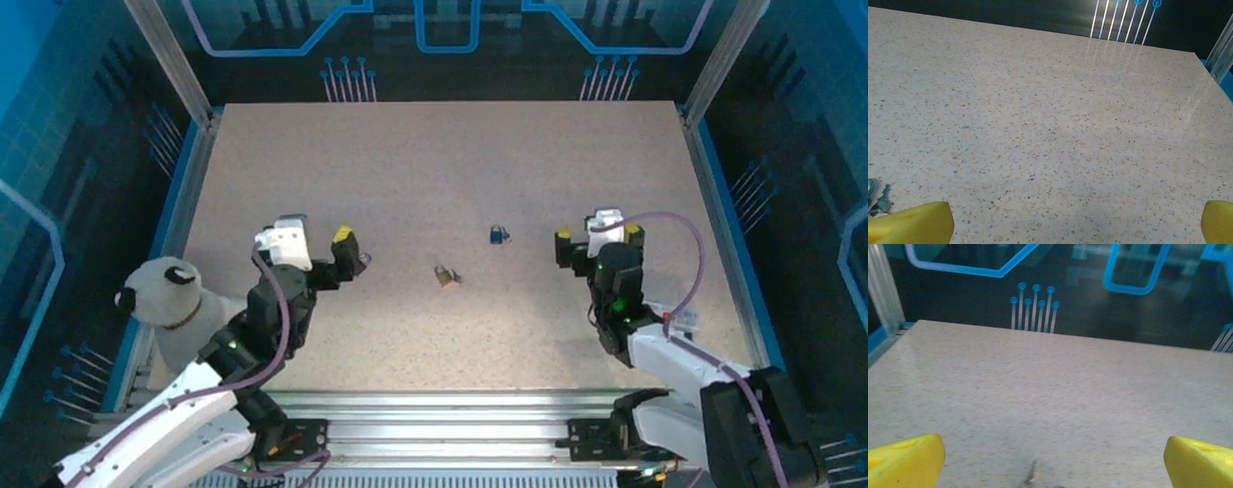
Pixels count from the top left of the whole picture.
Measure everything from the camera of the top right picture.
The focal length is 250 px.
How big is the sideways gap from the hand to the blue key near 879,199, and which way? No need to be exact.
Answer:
Around 17 cm left.
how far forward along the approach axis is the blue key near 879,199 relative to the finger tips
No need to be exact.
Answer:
9 cm or so.
